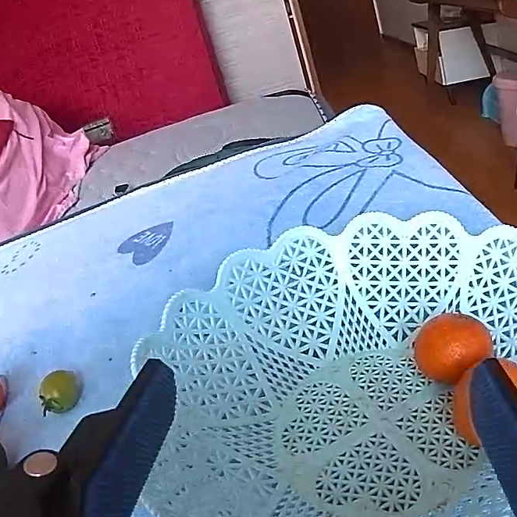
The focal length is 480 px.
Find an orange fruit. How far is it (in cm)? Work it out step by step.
Location: (451, 342)
Edges: (419, 369), (479, 321)
Size in pixels = sqrt((479 - 419)^2 + (369 - 321)^2) = 77 px
Real size ≈ 3.6 cm
Distance = focal length * real size / size in pixels = 480 * 3.6 / 77 = 22.4 cm
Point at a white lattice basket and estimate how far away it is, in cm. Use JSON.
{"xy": [316, 468], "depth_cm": 20.2}
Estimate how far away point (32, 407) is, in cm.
29.0
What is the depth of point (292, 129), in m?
1.733
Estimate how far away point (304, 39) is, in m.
3.283
